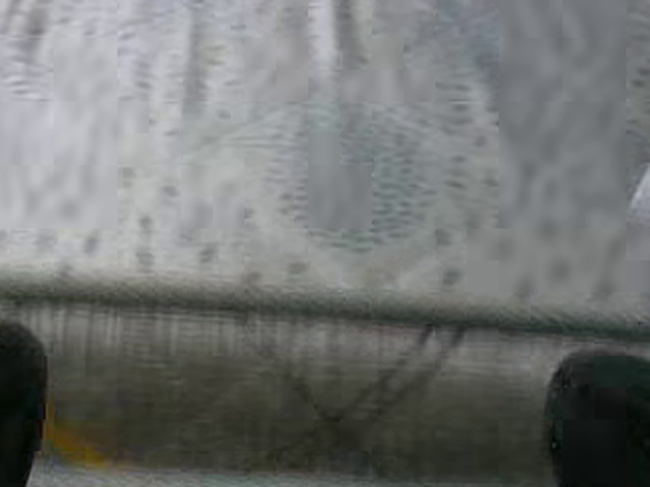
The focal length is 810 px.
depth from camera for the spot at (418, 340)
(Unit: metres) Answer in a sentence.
The depth at the spot at (418, 340) is 0.268 m.
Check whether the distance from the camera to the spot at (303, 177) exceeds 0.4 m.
no
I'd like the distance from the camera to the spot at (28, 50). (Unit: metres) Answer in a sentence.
In this image, the depth of the spot at (28, 50) is roughly 0.365 m.
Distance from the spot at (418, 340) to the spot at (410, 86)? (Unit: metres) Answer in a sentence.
The Euclidean distance from the spot at (410, 86) to the spot at (418, 340) measures 0.152 m.
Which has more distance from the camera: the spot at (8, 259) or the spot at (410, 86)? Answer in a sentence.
As for the spot at (410, 86) and the spot at (8, 259), the farther away is the spot at (410, 86).
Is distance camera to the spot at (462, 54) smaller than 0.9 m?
yes
